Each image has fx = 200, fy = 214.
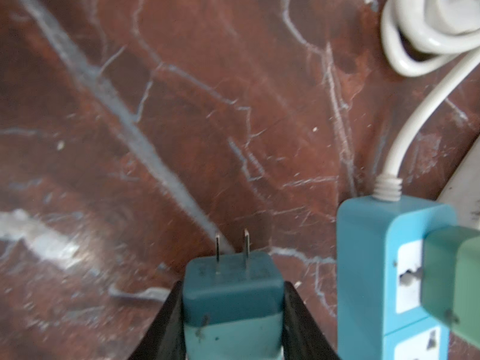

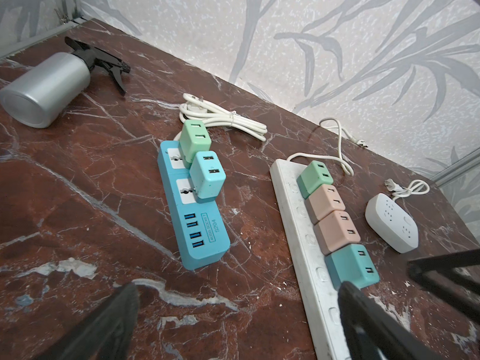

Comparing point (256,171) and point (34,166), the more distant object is point (256,171).
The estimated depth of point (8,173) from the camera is 208 mm.
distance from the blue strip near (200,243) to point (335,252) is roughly 169 mm
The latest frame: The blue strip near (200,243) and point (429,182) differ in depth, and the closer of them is the blue strip near (200,243).
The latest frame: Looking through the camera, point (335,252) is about 256 mm away.
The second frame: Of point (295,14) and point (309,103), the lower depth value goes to point (295,14).
